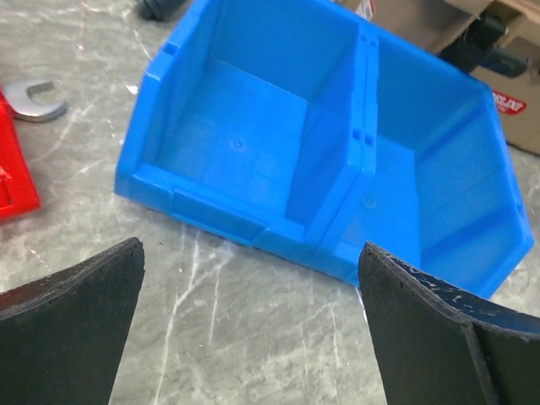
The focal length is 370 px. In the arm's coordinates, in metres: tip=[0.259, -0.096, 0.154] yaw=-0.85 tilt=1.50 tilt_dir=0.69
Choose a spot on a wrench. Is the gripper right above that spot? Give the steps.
Wrench: pixel (31, 111)
Where the gripper would land: (184, 335)
Gap right in the image ≈ -0.150 m
Gap up in the image ≈ 0.158 m
Image right, in the arm's axes = (cos(yaw), sin(yaw)) = (cos(-0.85), sin(-0.85)) = (0.660, -0.751)
Image up, in the arm's axes = (-sin(yaw), cos(yaw)) = (0.751, 0.660)
Move = gap right × image right + gap up × image up = -0.150 × (0.660, -0.751) + 0.158 × (0.751, 0.660) = (0.020, 0.217) m
New position = tip + move = (0.259, -0.096) + (0.020, 0.217) = (0.279, 0.121) m
Length of the move = √(0.020² + 0.217²) = 0.218 m
Lined up (within 0.02 m)? 0.218 ≥ 0.02, so no
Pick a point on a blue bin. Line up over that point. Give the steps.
Blue bin: pixel (315, 143)
Where the gripper would land: (184, 335)
Gap right in the image ≈ 0.088 m
Gap up in the image ≈ 0.168 m
Image right, in the arm's axes = (cos(yaw), sin(yaw)) = (cos(-0.85), sin(-0.85)) = (0.660, -0.751)
Image up, in the arm's axes = (-sin(yaw), cos(yaw)) = (0.751, 0.660)
Move = gap right × image right + gap up × image up = 0.088 × (0.660, -0.751) + 0.168 × (0.751, 0.660) = (0.184, 0.045) m
New position = tip + move = (0.259, -0.096) + (0.184, 0.045) = (0.443, -0.051) m
Length of the move = √(0.184² + 0.045²) = 0.189 m
Already lined up (within 0.02 m)? 0.189 ≥ 0.02, so no
